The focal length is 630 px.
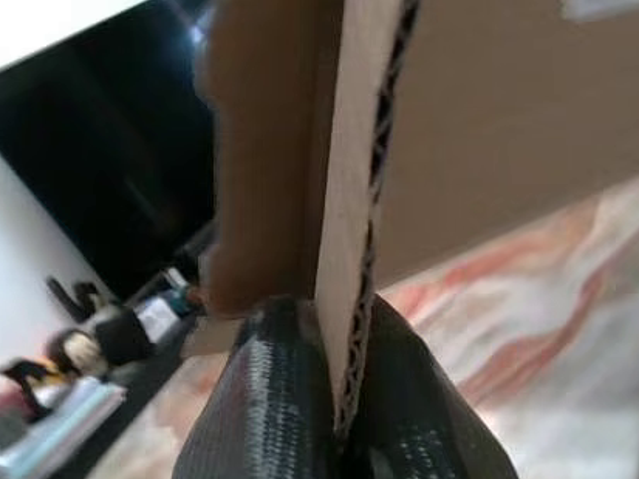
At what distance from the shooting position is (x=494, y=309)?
1.057ft

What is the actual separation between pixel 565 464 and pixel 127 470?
11.72 inches

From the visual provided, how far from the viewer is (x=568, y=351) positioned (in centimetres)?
25.2

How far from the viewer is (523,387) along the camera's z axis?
0.811 ft

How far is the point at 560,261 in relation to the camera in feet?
1.102

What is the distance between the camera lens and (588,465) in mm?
190

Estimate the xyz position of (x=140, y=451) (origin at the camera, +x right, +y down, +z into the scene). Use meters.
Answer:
(-0.122, 0.145, 0.410)

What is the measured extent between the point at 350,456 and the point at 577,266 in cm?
29.1

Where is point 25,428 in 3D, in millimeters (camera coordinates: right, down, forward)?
(-487, 314, 983)

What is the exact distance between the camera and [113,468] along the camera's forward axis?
0.413 metres

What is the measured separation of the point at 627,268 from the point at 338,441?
27.4cm

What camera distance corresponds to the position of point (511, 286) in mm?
335

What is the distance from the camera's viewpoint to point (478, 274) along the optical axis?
36.3 cm

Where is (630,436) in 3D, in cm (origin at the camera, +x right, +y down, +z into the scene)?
(9.4, 6.0, 19.2)

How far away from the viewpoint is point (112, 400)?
102.4cm

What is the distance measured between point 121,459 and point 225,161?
37.0cm
